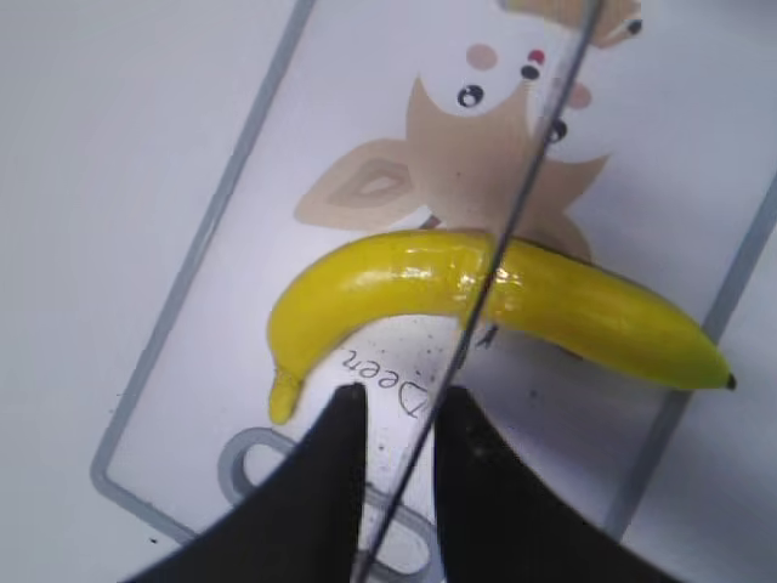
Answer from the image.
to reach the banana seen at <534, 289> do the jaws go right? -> Yes
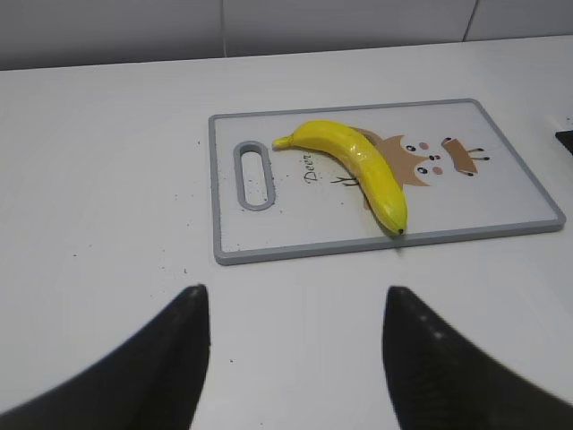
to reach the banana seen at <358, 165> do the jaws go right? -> Yes
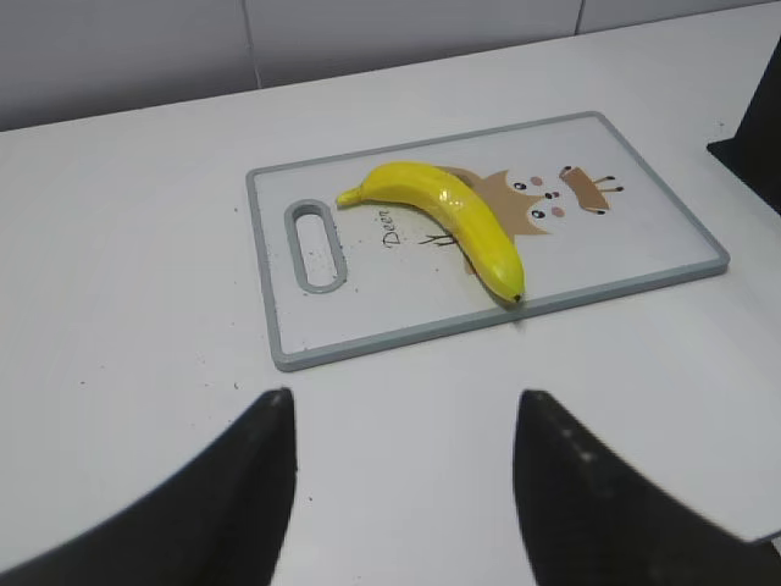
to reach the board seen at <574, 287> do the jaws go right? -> Yes
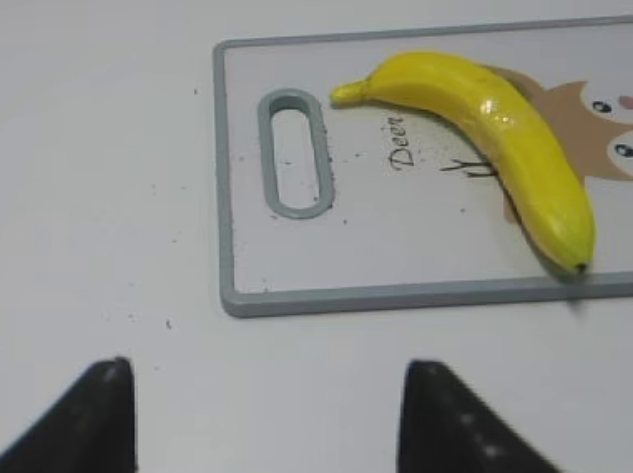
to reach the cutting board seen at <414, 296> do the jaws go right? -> Yes
